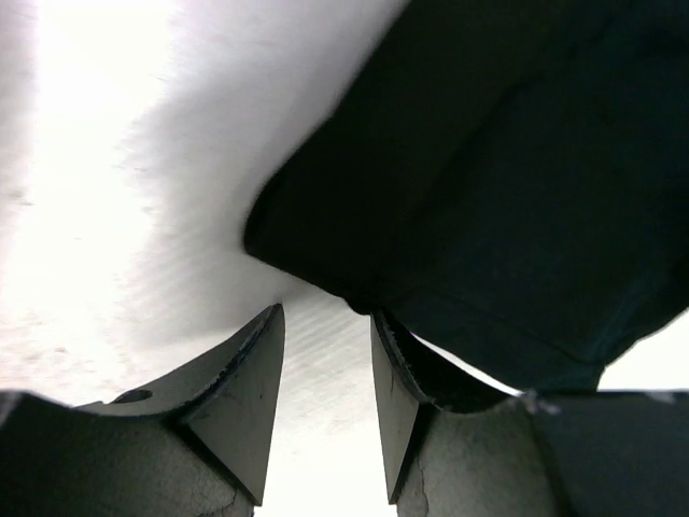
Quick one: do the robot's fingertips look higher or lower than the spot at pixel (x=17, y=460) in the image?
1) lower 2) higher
2
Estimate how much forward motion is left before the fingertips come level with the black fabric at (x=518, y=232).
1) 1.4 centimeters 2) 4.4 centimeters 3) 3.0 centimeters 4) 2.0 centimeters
3
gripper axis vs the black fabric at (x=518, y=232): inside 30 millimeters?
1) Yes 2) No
2
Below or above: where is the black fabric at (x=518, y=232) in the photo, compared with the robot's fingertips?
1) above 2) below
1
